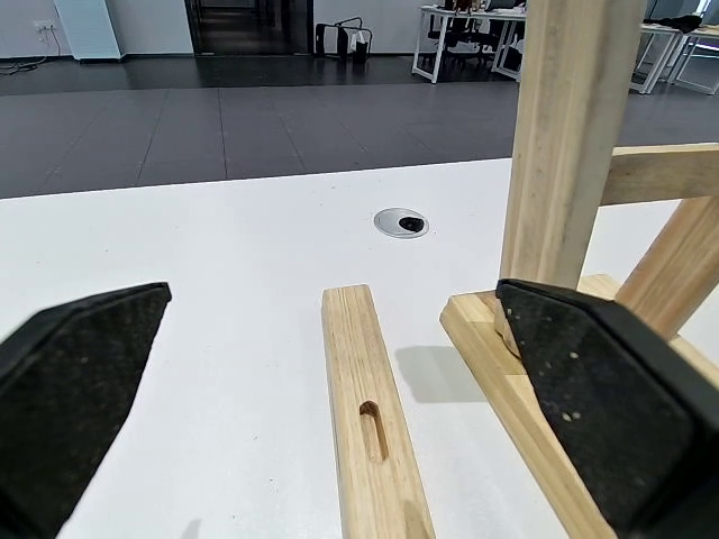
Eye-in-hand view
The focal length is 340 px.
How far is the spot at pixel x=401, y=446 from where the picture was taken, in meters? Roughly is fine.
Estimated at 0.18 meters.
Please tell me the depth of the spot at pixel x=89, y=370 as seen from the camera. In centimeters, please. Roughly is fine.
About 7 centimeters.
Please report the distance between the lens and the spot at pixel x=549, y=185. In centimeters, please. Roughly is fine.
Estimated at 14 centimeters.
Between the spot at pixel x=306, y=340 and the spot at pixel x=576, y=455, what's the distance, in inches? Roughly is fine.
Best guess: 8 inches.
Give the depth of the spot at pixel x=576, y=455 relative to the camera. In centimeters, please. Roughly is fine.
The camera is 7 centimeters from the spot at pixel x=576, y=455.
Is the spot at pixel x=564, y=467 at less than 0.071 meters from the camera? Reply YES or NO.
NO
